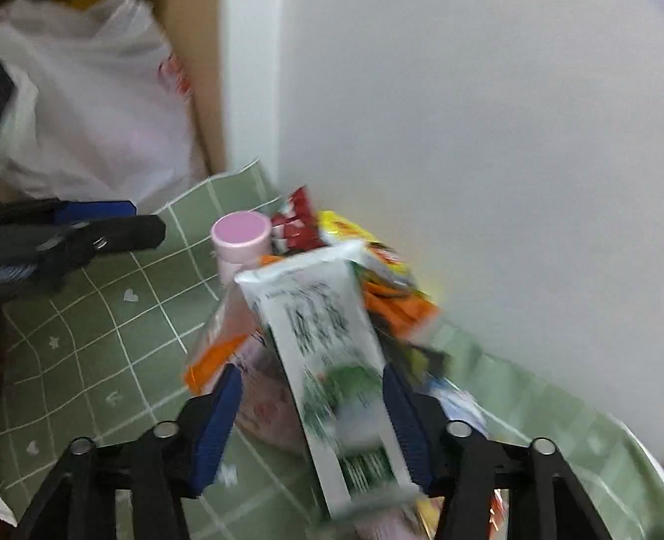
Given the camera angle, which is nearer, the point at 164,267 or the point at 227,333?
the point at 227,333

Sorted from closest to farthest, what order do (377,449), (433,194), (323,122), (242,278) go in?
(377,449) < (242,278) < (433,194) < (323,122)

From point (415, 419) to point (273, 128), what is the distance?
299 mm

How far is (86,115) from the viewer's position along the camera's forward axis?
15.6 cm

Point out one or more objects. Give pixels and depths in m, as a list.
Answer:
- small pink-lidded bottle (240, 241): 0.227 m
- white plastic bag (79, 109): 0.150 m
- white-and-green carton (336, 372): 0.149 m
- white wall (485, 134): 0.161 m
- green checked cloth (113, 337): 0.215 m

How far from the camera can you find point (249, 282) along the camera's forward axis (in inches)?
6.61

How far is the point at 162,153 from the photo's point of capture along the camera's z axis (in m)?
0.214

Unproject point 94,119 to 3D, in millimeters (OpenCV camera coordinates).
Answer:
(-179, -122, 163)

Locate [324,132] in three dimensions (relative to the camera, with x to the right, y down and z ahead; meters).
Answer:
(-0.005, -0.124, 0.256)

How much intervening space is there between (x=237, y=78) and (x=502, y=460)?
0.317 metres

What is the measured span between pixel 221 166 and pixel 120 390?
243 mm

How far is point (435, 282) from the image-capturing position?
24.1 centimetres

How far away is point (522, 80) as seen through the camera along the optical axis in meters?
0.125

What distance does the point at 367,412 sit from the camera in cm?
14.2

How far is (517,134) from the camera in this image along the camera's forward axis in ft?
0.475

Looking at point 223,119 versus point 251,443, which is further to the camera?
point 223,119

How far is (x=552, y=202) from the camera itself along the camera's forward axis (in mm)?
146

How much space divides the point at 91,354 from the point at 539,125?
1.206 ft
